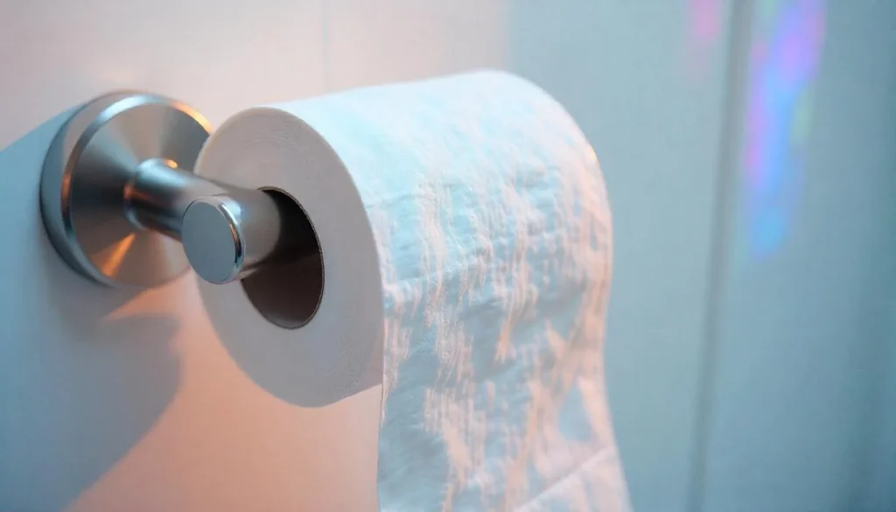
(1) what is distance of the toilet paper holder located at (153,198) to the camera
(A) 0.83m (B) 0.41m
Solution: (B)
